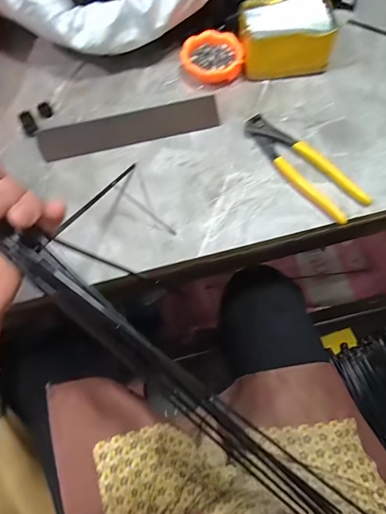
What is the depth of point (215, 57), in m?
0.473
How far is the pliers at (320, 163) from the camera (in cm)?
42.3
